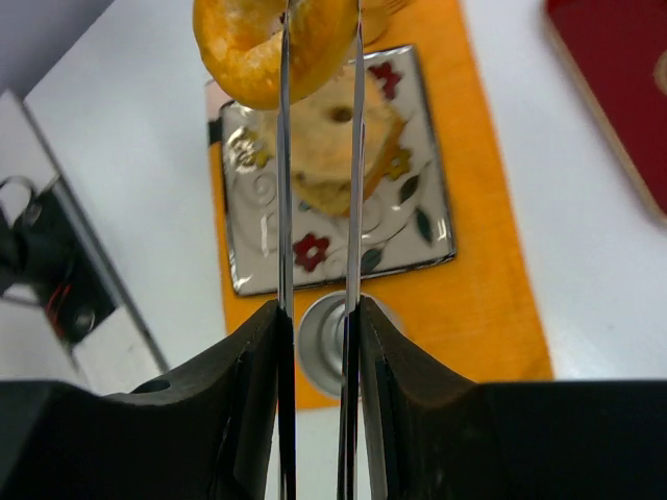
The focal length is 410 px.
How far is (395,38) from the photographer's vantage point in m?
0.40

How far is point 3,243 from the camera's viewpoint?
396 mm

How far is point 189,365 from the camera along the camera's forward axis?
0.290 ft

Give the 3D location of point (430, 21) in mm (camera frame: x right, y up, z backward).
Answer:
(91, 222, -390)

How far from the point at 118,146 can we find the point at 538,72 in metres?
0.47

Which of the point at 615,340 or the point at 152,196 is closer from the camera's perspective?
the point at 615,340

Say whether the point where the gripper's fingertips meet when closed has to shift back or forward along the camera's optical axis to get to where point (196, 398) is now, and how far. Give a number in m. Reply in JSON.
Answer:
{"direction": "back", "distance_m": 0.088}

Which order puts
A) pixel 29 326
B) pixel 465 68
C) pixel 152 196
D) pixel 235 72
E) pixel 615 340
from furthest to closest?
pixel 29 326, pixel 152 196, pixel 465 68, pixel 615 340, pixel 235 72

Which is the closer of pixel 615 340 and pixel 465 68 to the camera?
pixel 615 340

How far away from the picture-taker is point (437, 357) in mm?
346

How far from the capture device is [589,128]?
33.9 centimetres

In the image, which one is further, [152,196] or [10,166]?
[10,166]

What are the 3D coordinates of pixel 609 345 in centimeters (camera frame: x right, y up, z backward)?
(21.0, -7.1, -31.2)

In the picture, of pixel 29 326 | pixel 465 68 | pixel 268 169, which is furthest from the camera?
pixel 29 326

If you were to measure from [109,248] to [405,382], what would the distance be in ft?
1.62

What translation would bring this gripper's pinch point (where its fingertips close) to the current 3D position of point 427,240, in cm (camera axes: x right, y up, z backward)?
(8.4, 3.0, -20.2)

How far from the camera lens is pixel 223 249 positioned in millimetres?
423

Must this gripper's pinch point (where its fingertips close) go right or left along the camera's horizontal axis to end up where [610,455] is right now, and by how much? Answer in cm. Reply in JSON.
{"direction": "right", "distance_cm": 2.5}

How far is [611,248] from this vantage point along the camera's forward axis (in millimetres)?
321

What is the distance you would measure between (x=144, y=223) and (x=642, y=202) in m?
0.48

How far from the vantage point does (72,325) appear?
480 millimetres

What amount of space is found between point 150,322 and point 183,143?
0.20 meters

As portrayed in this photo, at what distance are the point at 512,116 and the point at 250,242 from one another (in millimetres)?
266

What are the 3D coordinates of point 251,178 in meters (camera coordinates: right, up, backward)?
(-0.085, 0.075, -0.417)

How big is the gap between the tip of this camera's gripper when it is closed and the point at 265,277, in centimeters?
25.0

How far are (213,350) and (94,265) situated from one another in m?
0.46

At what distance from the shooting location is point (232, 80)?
0.20 m
